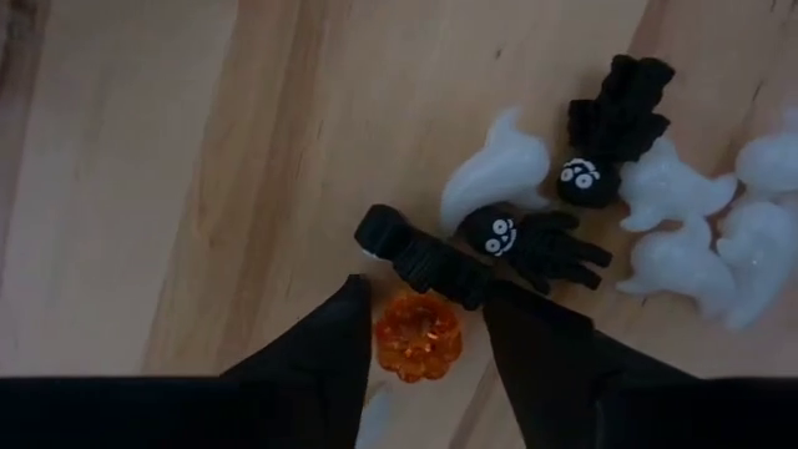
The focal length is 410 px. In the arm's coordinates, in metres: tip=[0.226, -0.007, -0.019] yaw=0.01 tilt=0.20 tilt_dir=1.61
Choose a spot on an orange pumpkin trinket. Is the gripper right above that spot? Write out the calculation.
Orange pumpkin trinket: pixel (418, 337)
Spot straight below the gripper: (439, 298)
Error right in the picture ≈ -0.007 m
Error up in the picture ≈ -0.005 m
Picture right, in the arm's axes = (cos(yaw), sin(yaw)) = (cos(0.01), sin(0.01)) = (1.000, 0.010)
Picture up, in the arm's axes = (-sin(yaw), cos(yaw)) = (-0.010, 1.000)
Move = error right * picture right + error up * picture up = -0.007 * (1.000, 0.010) + (-0.005) * (-0.010, 1.000) = (-0.007, -0.005) m
Target = tip + move = (0.226, -0.007) + (-0.007, -0.005) = (0.219, -0.012) m
Distance to move = sqrt((-0.007)^2 + (-0.005)^2) = 0.009 m
Lined up (within 0.02 m)? 0.009 < 0.02, so yes
